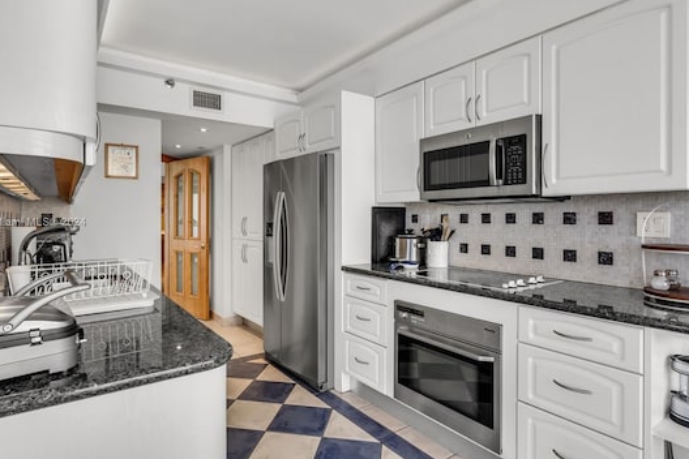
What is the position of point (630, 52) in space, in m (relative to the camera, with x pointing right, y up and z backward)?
(1.19, 0.73, -1.78)

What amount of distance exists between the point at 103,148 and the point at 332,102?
1.87m

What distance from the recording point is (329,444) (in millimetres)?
2338

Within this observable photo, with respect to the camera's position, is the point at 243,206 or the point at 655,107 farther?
the point at 243,206

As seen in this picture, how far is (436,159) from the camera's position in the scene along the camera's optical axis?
2618 millimetres

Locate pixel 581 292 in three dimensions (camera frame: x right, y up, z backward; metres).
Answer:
(1.07, -0.29, -1.96)

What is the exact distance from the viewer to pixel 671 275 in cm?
184

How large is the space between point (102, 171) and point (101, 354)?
2.74 meters

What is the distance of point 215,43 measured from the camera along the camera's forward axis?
292 centimetres

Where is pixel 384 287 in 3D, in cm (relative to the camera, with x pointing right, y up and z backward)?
(24, -36, -265)

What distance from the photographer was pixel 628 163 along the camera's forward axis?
1811mm

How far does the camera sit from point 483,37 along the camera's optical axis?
236 centimetres

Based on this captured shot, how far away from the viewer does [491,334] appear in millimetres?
2006

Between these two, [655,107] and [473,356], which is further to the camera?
[473,356]

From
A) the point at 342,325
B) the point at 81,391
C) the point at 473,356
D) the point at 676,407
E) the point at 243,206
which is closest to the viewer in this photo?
the point at 81,391

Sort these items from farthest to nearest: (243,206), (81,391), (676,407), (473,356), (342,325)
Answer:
(243,206) → (342,325) → (473,356) → (676,407) → (81,391)

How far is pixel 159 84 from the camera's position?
3.21m

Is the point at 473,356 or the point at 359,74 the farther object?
the point at 359,74

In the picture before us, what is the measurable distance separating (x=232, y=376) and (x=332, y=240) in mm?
1328

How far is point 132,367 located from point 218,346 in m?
0.23

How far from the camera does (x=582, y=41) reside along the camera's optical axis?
1.93 m

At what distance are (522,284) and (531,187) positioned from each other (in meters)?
0.48

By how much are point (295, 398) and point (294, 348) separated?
41cm
